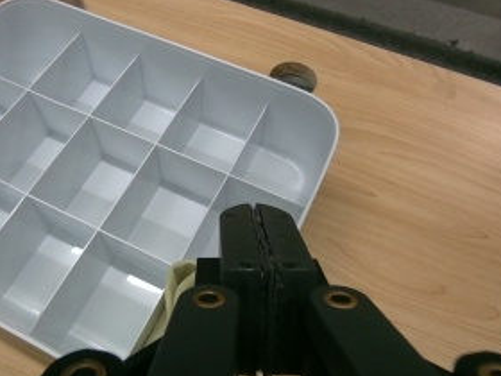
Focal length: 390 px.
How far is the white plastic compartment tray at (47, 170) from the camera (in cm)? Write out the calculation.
True size ≈ 24.9 cm
Edge pixels: (7, 328), (140, 32)
Size in the image = √((140 - 7)² + (328 - 32)²) = 325 px
Distance = focal length · true size / size in the image = 390 · 24.9 / 325 = 29.9 cm
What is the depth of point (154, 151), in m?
0.302
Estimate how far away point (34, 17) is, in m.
0.338
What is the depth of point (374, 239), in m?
0.325
